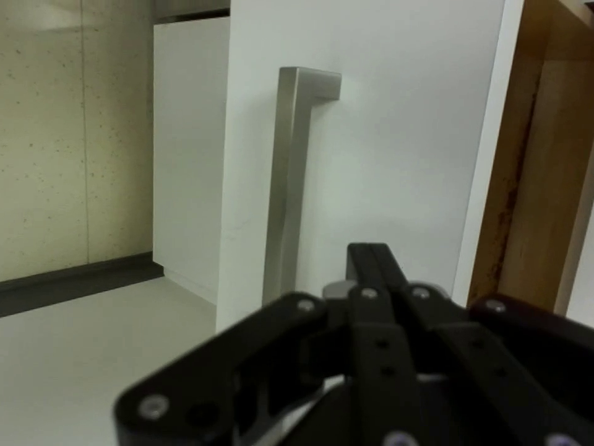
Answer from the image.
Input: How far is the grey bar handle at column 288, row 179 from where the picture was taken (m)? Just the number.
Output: 0.211
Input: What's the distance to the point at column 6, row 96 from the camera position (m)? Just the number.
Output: 0.751
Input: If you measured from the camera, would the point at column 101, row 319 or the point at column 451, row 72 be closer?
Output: point at column 451, row 72
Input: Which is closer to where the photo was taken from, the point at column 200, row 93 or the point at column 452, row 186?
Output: point at column 452, row 186
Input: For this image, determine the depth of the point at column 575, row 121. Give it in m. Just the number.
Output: 0.589
